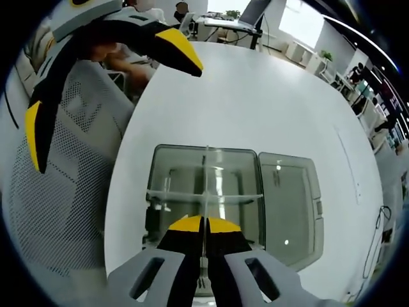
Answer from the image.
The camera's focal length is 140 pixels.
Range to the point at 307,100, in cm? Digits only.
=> 32
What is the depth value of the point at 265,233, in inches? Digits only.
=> 4
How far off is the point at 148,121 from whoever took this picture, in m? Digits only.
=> 0.22
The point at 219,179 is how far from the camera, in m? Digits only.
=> 0.18
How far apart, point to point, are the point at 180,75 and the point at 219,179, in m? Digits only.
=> 0.28
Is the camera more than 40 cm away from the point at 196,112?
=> No
